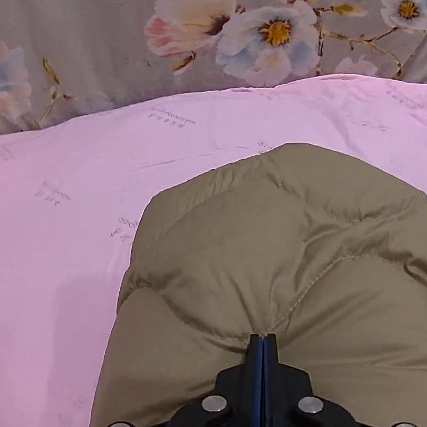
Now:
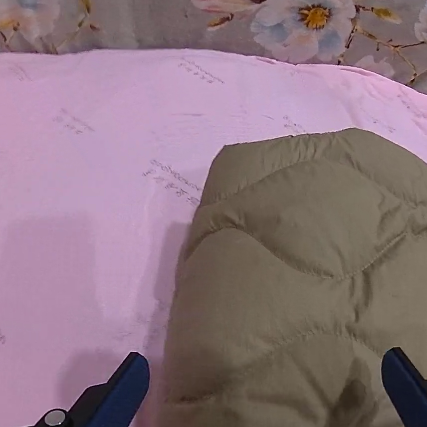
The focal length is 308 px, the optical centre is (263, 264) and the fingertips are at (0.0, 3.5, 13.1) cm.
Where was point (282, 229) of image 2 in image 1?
[183, 282]
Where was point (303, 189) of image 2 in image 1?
[211, 228]
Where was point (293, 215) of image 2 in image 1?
[195, 263]
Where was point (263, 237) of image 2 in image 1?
[167, 294]
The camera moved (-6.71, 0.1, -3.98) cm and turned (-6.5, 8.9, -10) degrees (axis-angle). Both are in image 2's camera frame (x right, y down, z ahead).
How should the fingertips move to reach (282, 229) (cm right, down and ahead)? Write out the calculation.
Match in image 1: (183, 282)
Lens distortion: small
Without the rotation = (183, 282) rotated by (6.5, -8.9, 10) degrees = (130, 228)
Parallax in x = 130 - 282 = -152 px
Pixels from centre = 130 - 263 = -133 px
Depth = (focal length · move right - pixels from centre · move ahead) / parallax = (308 · (-6.71) - (-133) · (-3.98)) / (-152) = (-2066.68 - 529.34) / (-152) = -2596.02 / (-152) = 17.1 cm
Right of the camera = (x - centre x) · depth / focal length = (282 - 263) · 17.1 / 308 = 1.1 cm
Down from the camera = (y - centre y) · depth / focal length = (229 - 264) · 17.1 / 308 = -1.9 cm
Offset = (right, down, depth) - fingertips = (1.1, -1.9, 17.1) - (0.0, 3.5, 13.1) = (1.1, -5.4, 4.0) cm
Would the fingertips close on that exact spot? no
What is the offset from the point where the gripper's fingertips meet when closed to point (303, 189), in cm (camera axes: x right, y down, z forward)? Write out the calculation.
Match in image 1: (211, 228)
Lens distortion: small
Without the rotation = (211, 228) rotated by (6.5, -8.9, 10) degrees = (169, 177)
Parallax in x = 169 - 303 = -134 px
Pixels from centre = 169 - 263 = -94 px
Depth = (focal length · move right - pixels from centre · move ahead) / parallax = (308 · (-6.71) - (-94) · (-3.98)) / (-134) = (-2066.68 - 374.12) / (-134) = -2440.8 / (-134) = 18.2 cm
Right of the camera ≈ 2.4 cm
Down from the camera ≈ -4.6 cm
Offset = (right, down, depth) - fingertips = (2.4, -4.6, 18.2) - (0.0, 3.5, 13.1) = (2.4, -8.1, 5.1) cm
Would the fingertips close on that exact spot? no
